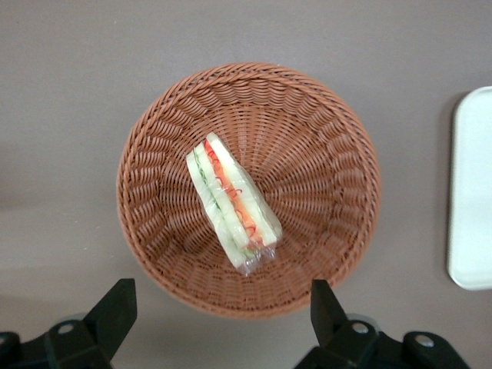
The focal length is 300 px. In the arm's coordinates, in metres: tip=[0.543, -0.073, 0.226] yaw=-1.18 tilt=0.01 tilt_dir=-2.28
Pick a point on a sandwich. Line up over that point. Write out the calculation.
Sandwich: pixel (231, 201)
Going straight down, the gripper lands at: (233, 224)
Error right in the picture ~ -0.003 m
Error up in the picture ~ 0.017 m
Picture right, in the arm's axes = (cos(yaw), sin(yaw)) = (cos(-1.18), sin(-1.18)) = (0.381, -0.925)
Picture up, in the arm's axes = (-sin(yaw), cos(yaw)) = (0.925, 0.381)
Move = error right * picture right + error up * picture up = -0.003 * (0.381, -0.925) + 0.017 * (0.925, 0.381) = (0.015, 0.009) m
New position = tip + move = (0.543, -0.073) + (0.015, 0.009) = (0.558, -0.064) m
Length of the move = sqrt(0.015**2 + 0.009**2) = 0.017 m
Already lined up (within 0.02 m)? 0.017 < 0.02, so yes
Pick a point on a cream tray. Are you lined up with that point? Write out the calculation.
Cream tray: pixel (473, 200)
Going straight down, the gripper lands at: (233, 224)
Error right in the picture ~ 0.309 m
Error up in the picture ~ -0.007 m (measured in the arm's xy plane; from this camera angle, the point appears above the landing spot)
Picture right, in the arm's axes = (cos(yaw), sin(yaw)) = (cos(-1.18), sin(-1.18)) = (0.381, -0.925)
Picture up, in the arm's axes = (-sin(yaw), cos(yaw)) = (0.925, 0.381)
Move = error right * picture right + error up * picture up = 0.309 * (0.381, -0.925) + (-0.007) * (0.925, 0.381) = (0.111, -0.288) m
New position = tip + move = (0.543, -0.073) + (0.111, -0.288) = (0.654, -0.361) m
Length of the move = sqrt(0.111**2 + (-0.288)**2) = 0.309 m
Lined up (within 0.02 m)? 0.309 >= 0.02, so no
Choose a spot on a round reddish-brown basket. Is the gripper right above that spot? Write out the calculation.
Round reddish-brown basket: pixel (323, 138)
Going straight down, the gripper lands at: (233, 224)
Error right in the picture ~ 0.106 m
Error up in the picture ~ 0.075 m
Picture right, in the arm's axes = (cos(yaw), sin(yaw)) = (cos(-1.18), sin(-1.18)) = (0.381, -0.925)
Picture up, in the arm's axes = (-sin(yaw), cos(yaw)) = (0.925, 0.381)
Move = error right * picture right + error up * picture up = 0.106 * (0.381, -0.925) + 0.075 * (0.925, 0.381) = (0.110, -0.069) m
New position = tip + move = (0.543, -0.073) + (0.110, -0.069) = (0.653, -0.142) m
Length of the move = sqrt(0.110**2 + (-0.069)**2) = 0.130 m
Lined up (within 0.02 m)? 0.130 >= 0.02, so no
